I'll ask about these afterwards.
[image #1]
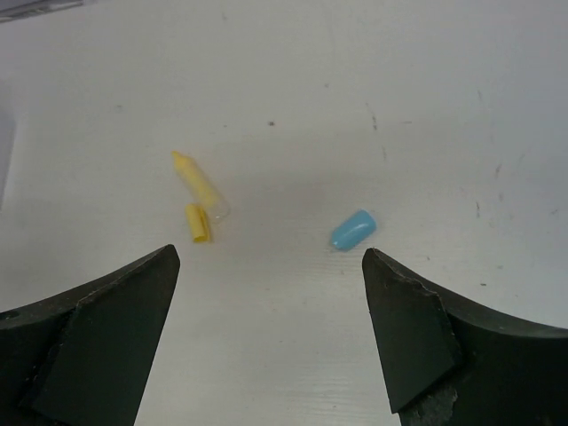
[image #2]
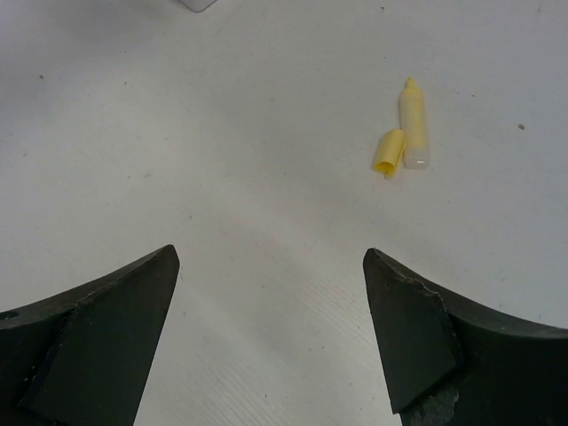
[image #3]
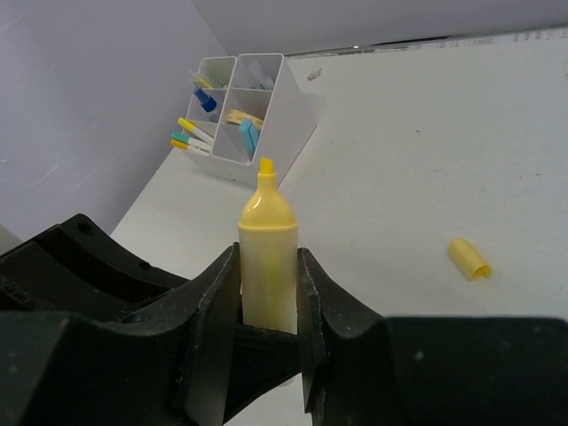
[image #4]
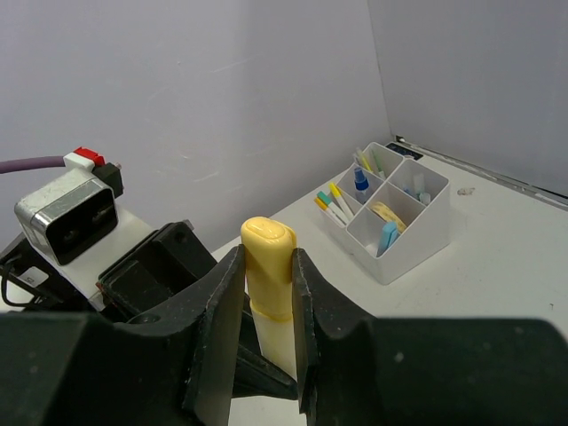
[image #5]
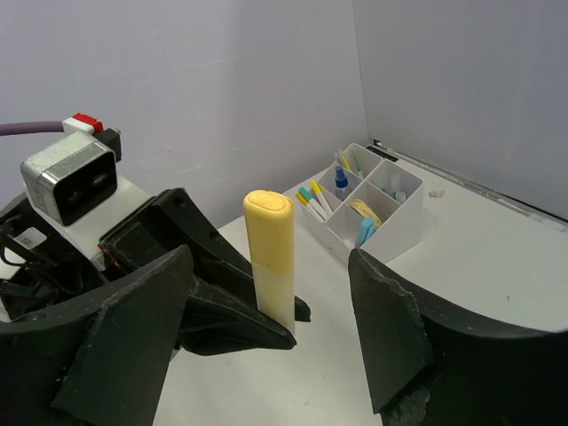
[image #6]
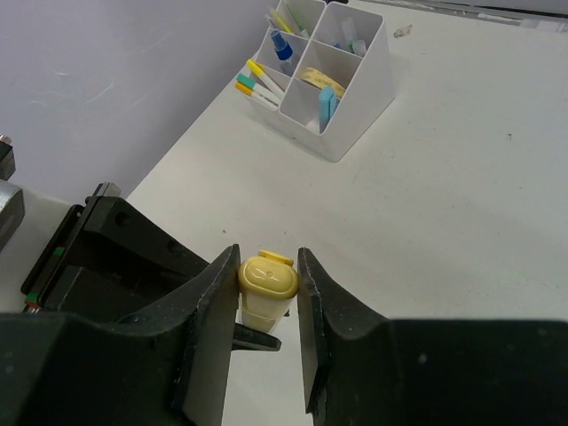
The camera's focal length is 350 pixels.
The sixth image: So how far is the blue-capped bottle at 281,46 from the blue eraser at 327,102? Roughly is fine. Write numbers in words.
Fourteen centimetres
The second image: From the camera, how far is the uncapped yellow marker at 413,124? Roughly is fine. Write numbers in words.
Thirty-three centimetres
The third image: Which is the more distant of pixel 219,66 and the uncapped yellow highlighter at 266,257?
Pixel 219,66
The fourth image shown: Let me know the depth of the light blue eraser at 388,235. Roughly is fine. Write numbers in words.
Fifty centimetres
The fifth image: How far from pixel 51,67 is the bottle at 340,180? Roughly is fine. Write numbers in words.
Fifty-three centimetres
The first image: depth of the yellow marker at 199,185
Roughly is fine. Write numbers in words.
Thirty-eight centimetres
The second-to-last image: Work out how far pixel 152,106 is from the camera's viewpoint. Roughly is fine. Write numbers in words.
Sixty-seven centimetres
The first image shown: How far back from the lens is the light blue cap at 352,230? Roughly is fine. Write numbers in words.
Thirty-three centimetres
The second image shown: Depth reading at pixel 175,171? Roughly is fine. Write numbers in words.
Thirty-five centimetres
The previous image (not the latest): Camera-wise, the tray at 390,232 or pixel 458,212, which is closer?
The tray at 390,232
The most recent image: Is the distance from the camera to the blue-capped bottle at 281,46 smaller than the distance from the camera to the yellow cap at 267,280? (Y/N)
N
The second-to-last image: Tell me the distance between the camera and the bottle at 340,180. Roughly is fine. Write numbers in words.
Sixty-five centimetres
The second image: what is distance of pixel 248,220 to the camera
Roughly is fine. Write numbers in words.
Thirty-three centimetres
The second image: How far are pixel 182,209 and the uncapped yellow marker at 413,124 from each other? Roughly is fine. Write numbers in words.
Twenty-four centimetres
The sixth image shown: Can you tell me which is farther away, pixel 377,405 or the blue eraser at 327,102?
The blue eraser at 327,102
